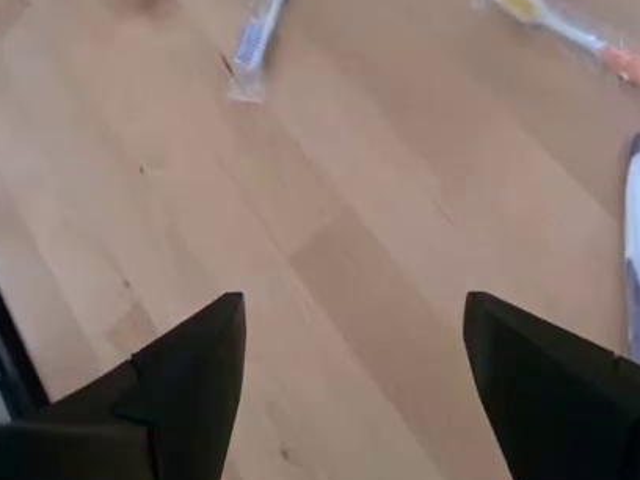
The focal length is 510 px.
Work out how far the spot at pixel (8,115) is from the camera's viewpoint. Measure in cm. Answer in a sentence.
From where the picture was taken, the spot at pixel (8,115) is about 38.6 cm away.
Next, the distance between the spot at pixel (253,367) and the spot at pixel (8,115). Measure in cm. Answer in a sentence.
The actual distance between the spot at pixel (253,367) and the spot at pixel (8,115) is close to 28.1 cm.
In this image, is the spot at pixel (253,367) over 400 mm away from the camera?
no
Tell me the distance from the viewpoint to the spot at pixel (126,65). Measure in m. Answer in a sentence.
In this image, the depth of the spot at pixel (126,65) is roughly 0.353 m.
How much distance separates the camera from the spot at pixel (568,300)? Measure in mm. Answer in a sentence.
From where the picture was taken, the spot at pixel (568,300) is about 242 mm away.
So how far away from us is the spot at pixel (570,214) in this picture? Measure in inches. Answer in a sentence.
Relative to the camera, the spot at pixel (570,214) sits at a depth of 9.7 in.
